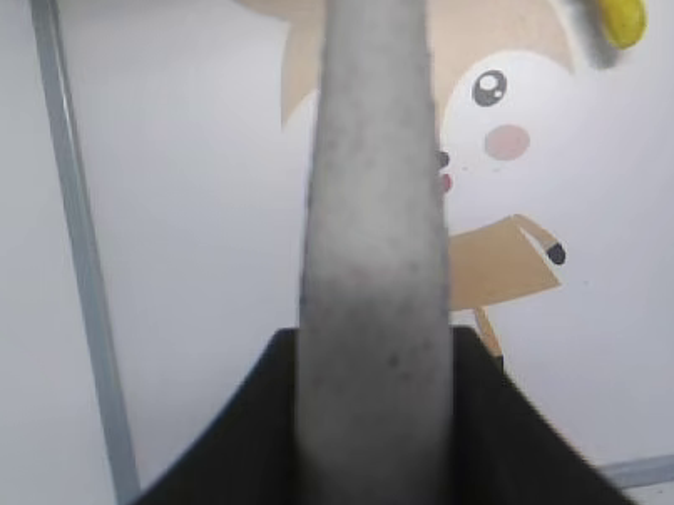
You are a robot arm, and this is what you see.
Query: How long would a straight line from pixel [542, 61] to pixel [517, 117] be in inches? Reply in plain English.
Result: Straight line: 0.7 in.
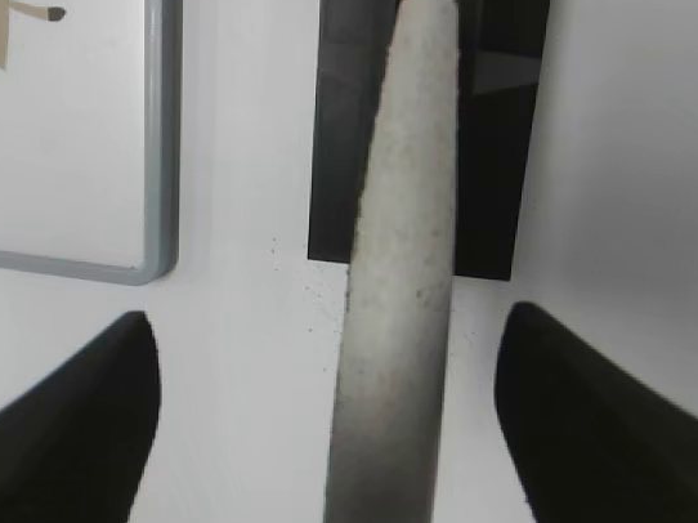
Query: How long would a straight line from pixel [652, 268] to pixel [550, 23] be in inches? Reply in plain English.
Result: Straight line: 3.9 in.
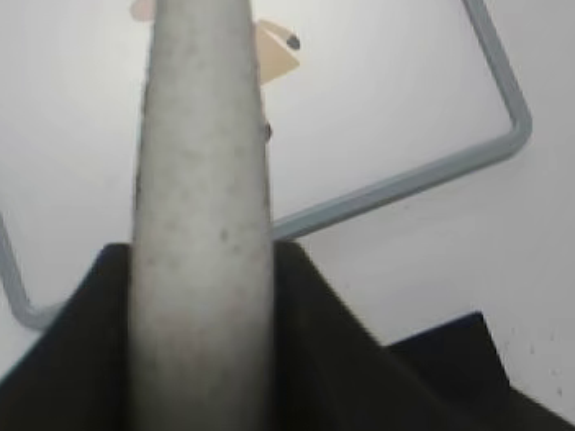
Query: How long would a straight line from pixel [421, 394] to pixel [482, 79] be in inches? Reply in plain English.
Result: Straight line: 10.6 in.
